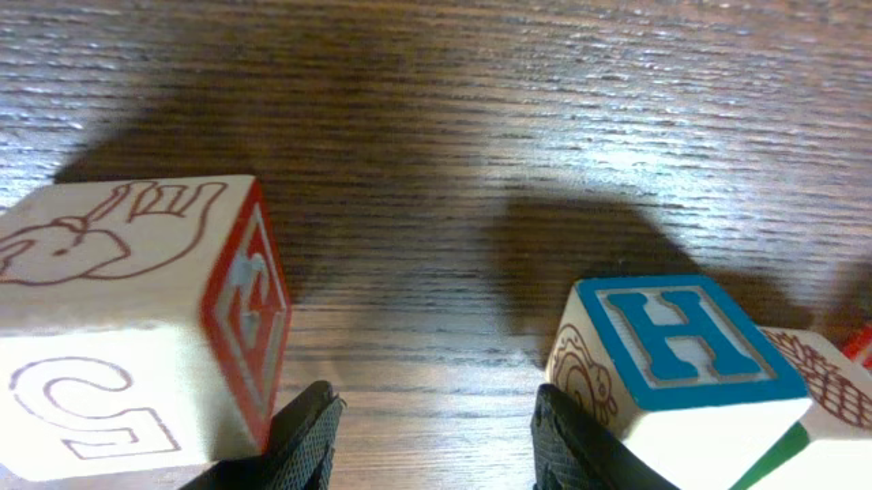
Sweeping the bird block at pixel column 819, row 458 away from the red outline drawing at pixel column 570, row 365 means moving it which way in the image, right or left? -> right
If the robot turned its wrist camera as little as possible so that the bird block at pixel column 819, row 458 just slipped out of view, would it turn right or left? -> left
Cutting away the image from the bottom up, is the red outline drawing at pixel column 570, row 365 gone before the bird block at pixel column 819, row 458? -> no
